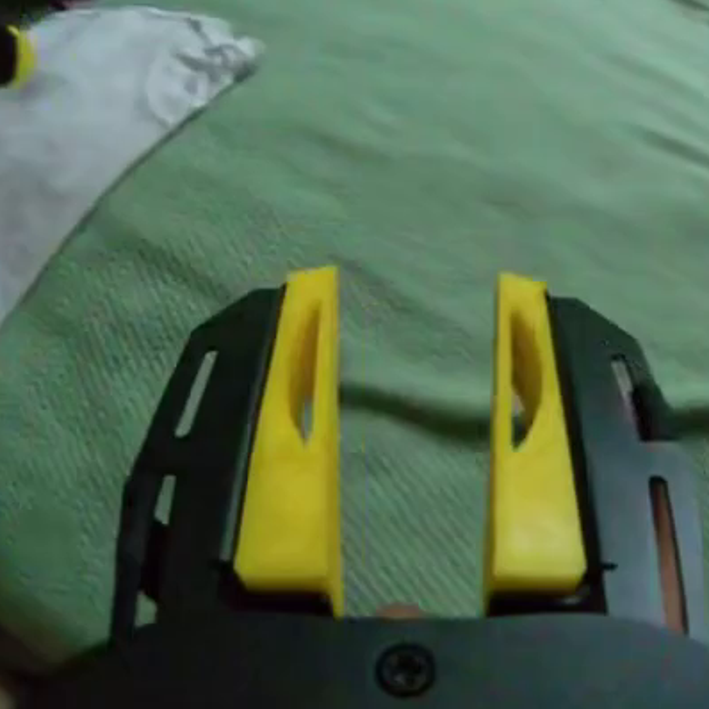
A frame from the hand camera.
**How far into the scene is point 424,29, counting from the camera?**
15.6 inches

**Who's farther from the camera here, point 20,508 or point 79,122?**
point 79,122

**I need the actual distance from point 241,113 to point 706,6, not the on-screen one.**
30.6 inches

